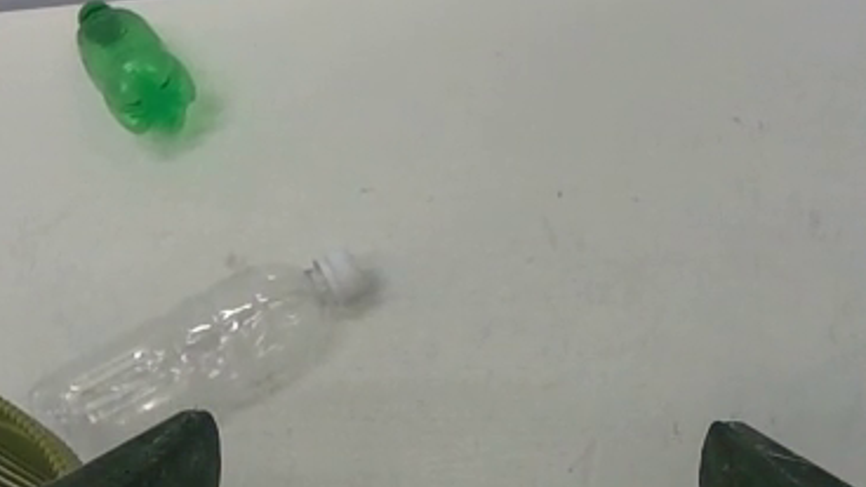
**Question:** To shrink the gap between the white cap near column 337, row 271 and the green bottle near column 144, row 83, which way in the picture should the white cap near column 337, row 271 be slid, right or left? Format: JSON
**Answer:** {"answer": "left"}

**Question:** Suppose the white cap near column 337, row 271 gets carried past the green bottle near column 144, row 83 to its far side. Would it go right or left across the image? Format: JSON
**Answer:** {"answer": "left"}

